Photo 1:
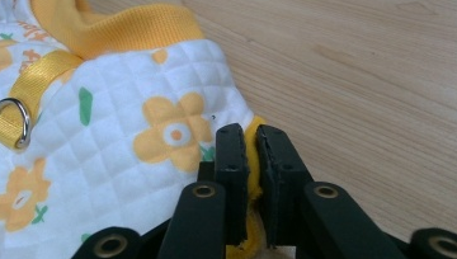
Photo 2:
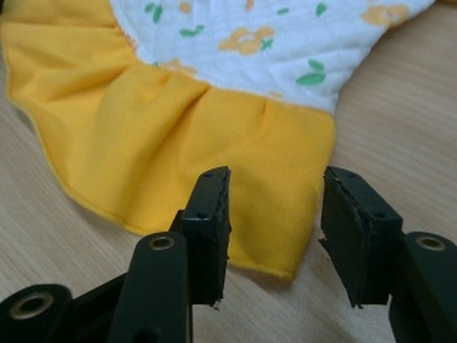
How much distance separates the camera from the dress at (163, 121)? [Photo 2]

roughly 137 millimeters

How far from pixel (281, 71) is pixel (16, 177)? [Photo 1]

roughly 119 millimeters

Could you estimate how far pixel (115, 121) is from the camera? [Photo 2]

roughly 140 millimeters

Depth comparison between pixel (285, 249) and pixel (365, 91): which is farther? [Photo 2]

pixel (365, 91)

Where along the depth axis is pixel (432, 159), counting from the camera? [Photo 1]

roughly 112 millimeters

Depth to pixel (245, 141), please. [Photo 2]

roughly 126 millimeters

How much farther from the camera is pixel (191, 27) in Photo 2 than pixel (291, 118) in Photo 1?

56 millimeters

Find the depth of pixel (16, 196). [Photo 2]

roughly 148 millimeters

